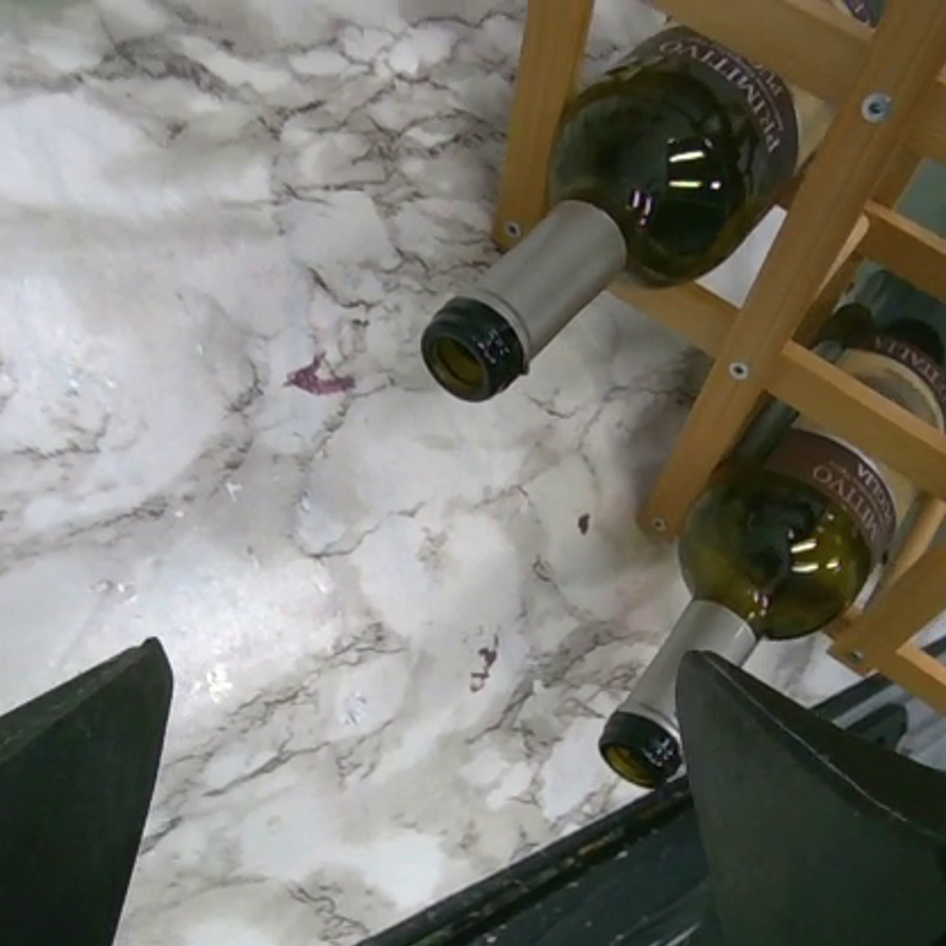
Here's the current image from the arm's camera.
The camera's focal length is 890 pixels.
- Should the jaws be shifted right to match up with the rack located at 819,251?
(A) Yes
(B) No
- A
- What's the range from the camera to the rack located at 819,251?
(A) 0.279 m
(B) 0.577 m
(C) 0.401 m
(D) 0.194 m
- A
